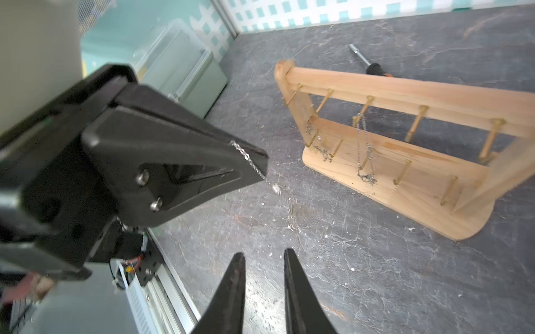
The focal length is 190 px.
[request] The gripper must shift which way to line up with the jewelry display stand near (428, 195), left or right?
[reply] right
[request] Project the fingertip-to-jewelry display stand vector onto the approach axis: how long is it? Answer in millimetres. Digits only.
[reply] 148
